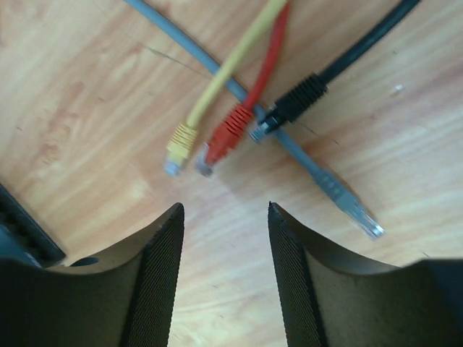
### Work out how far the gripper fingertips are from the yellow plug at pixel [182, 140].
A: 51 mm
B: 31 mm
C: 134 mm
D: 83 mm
A: 51 mm

